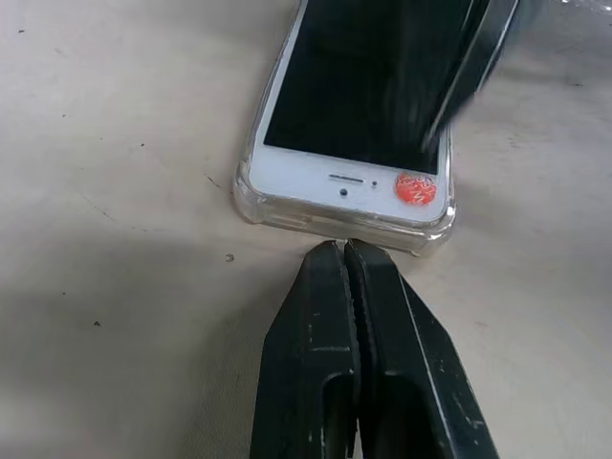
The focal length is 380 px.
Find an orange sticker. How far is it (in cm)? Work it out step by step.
Pixel: (415, 190)
Edge pixels: (395, 186), (435, 193)
Size in pixels = √((435 - 395)² + (193 - 186)²) = 41 px
Physical size ≈ 1.1 cm
Depth = focal length · physical size / size in pixels = 380 · 1.1 / 41 = 10.2 cm
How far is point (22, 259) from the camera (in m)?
0.096
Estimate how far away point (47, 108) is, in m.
0.120
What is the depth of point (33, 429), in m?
0.078
